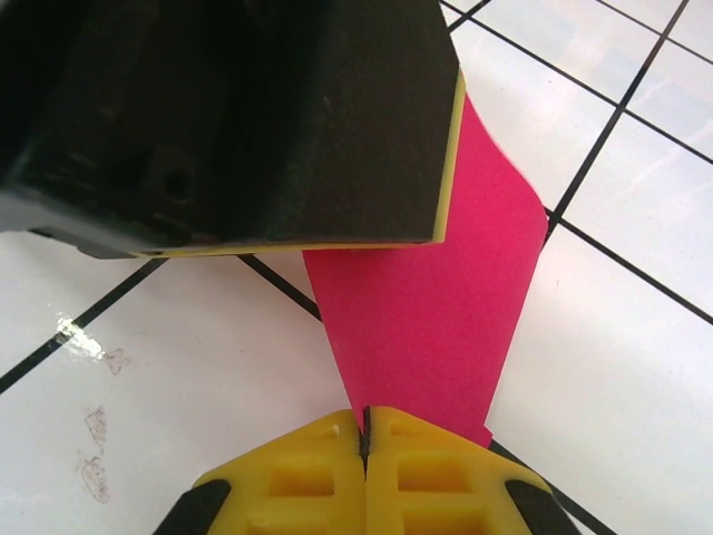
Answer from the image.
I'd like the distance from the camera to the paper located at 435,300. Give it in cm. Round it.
around 14 centimeters
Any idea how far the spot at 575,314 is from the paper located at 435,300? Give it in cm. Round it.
around 6 centimeters
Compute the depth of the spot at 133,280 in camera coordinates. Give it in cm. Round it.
around 14 centimeters
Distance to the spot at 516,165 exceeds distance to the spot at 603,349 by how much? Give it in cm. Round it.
around 4 centimeters
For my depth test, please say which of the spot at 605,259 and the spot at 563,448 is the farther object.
the spot at 605,259
